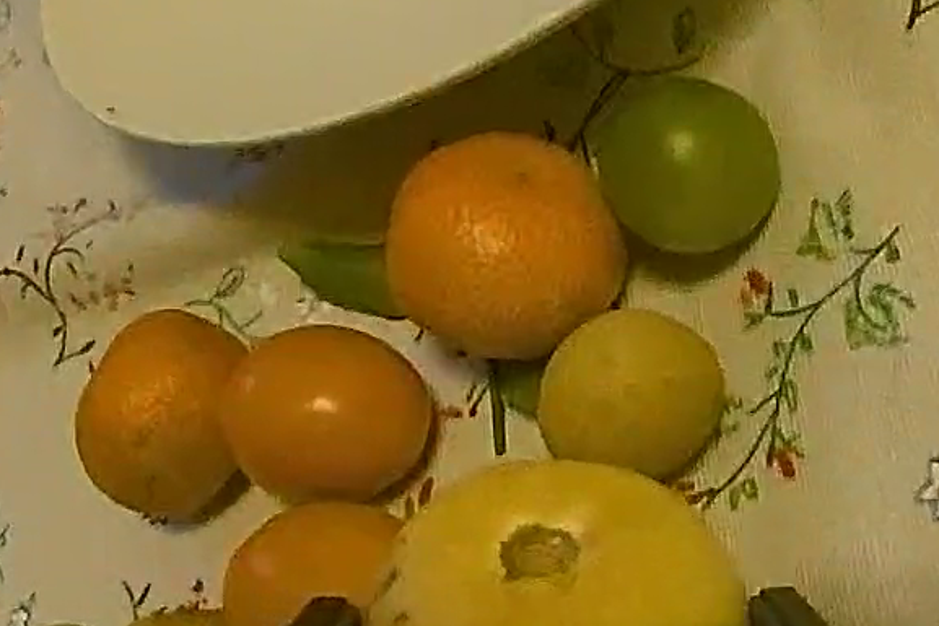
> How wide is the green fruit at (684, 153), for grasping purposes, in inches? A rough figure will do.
around 1 in
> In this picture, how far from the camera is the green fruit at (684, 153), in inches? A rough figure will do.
around 7 in
